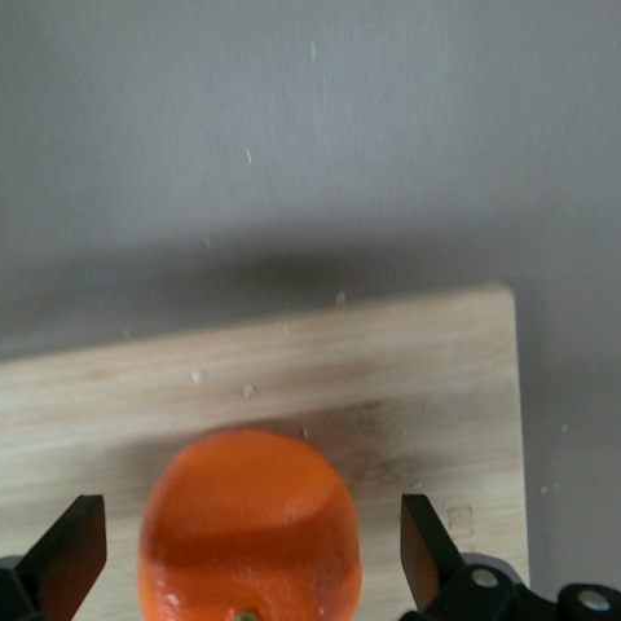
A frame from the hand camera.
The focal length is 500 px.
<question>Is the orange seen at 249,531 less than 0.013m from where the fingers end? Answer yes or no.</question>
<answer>no</answer>
